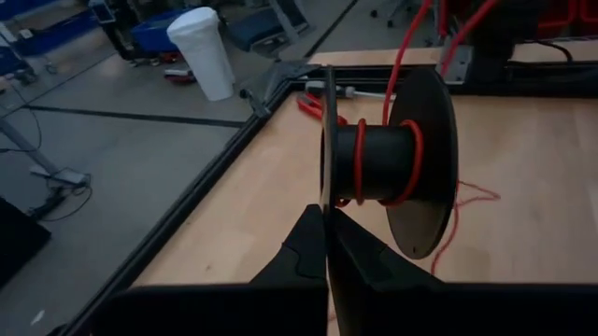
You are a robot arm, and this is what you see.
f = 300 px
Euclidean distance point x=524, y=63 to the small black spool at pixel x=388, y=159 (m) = 0.519
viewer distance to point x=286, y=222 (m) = 0.398
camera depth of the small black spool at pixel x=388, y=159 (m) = 0.113
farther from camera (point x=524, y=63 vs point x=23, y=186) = point x=23, y=186
